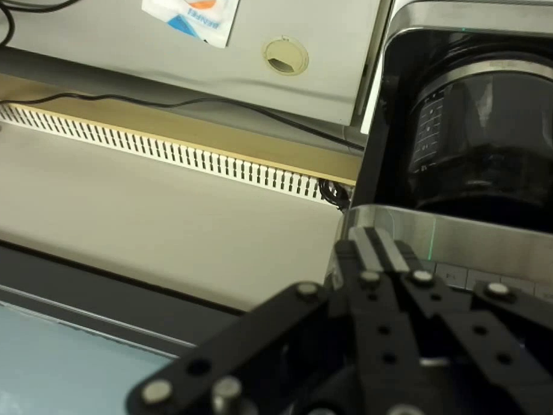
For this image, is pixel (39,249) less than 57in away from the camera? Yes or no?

yes

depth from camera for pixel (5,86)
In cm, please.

about 73.0cm

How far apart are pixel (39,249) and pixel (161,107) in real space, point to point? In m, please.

about 0.284m

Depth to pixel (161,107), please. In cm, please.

about 73.0cm

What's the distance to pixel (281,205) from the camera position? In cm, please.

about 66.6cm

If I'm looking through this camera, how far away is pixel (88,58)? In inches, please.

about 30.2in

